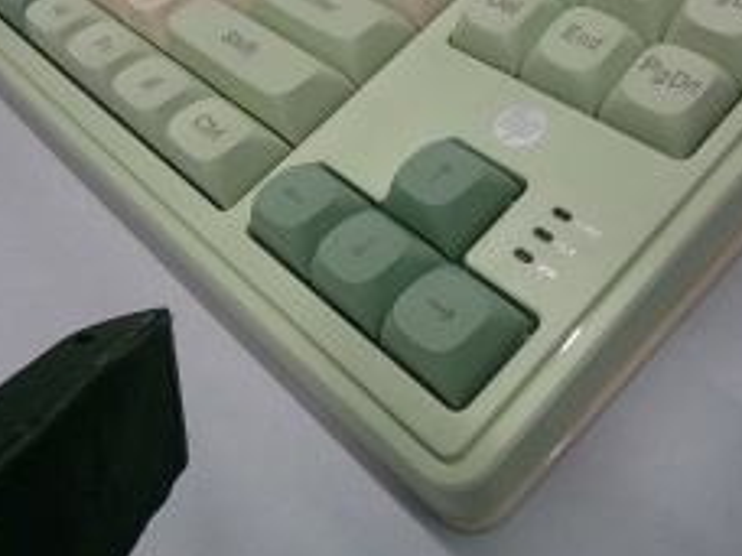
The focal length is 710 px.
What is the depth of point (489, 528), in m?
0.12
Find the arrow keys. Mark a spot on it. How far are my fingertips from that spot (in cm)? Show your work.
Where the fingertips would meet: at (513, 323), depth ≈ 11.2 cm
Arrow keys: at (395, 261), depth ≈ 11.4 cm
Forward = object depth − fingertip depth = 11.4 − 11.2 = 0.2 cm
Right of the fingertips ≈ -1.9 cm
Down from the fingertips ≈ -1.0 cm
Total distance = √(forward² + right² + down²) = √(0.2² + (-1.9)² + (-1.0)²) = 2.2 cm
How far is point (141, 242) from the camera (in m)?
0.17
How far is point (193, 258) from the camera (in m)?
0.14
